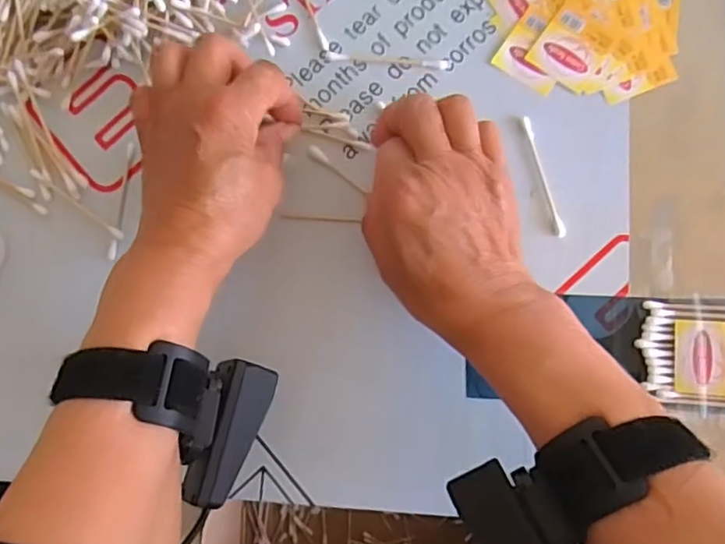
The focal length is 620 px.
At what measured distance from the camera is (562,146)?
0.360m

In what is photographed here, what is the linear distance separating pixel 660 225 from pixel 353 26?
8.56 inches

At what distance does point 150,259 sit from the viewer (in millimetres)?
286

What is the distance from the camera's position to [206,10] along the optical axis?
377 mm

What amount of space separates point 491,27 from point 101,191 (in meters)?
0.258

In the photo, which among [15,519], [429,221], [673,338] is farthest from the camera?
[673,338]

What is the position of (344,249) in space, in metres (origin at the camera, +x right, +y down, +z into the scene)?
(-0.011, -0.013, 0.374)

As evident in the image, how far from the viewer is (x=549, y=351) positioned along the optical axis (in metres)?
0.271

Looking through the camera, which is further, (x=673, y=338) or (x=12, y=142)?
(x=12, y=142)

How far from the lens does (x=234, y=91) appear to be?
30.1 centimetres

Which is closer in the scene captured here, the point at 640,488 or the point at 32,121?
the point at 640,488

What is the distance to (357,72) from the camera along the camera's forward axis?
0.378 meters

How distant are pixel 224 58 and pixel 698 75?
0.886 feet

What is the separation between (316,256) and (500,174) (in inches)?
4.77

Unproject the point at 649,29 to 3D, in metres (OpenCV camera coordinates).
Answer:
(0.169, -0.143, 0.364)

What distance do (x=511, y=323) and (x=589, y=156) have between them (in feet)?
0.446

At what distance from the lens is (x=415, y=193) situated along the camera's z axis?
0.968ft

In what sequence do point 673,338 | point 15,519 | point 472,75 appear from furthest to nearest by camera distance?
point 472,75
point 673,338
point 15,519

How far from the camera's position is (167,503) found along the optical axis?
0.252 m

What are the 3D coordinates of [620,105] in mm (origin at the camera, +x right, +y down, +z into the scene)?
(151, -97, 361)

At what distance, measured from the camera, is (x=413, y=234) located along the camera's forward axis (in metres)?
0.296

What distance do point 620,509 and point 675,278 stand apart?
6.24 inches
